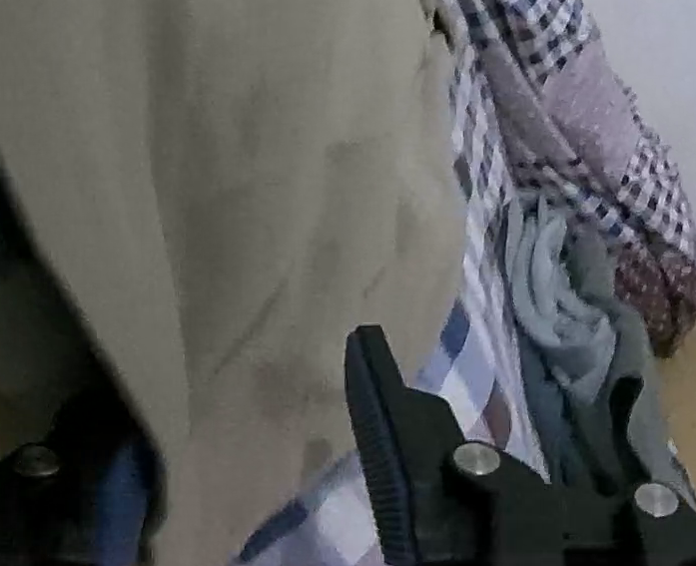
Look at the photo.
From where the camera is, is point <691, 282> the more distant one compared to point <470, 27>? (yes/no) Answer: Yes
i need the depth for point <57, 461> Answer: 0.080 m, roughly.
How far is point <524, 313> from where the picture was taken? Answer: Approximately 0.446 m.
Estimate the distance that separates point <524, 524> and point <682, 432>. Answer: That's roughly 1.230 m.
